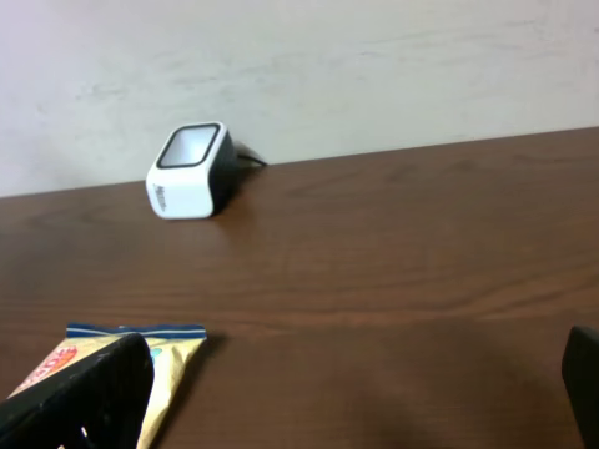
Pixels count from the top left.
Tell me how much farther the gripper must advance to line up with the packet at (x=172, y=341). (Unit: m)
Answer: 0.165 m.
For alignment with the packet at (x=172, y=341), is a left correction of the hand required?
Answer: Yes.
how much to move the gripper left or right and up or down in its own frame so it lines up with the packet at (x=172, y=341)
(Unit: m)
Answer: Left by 0.135 m / down by 0.135 m.
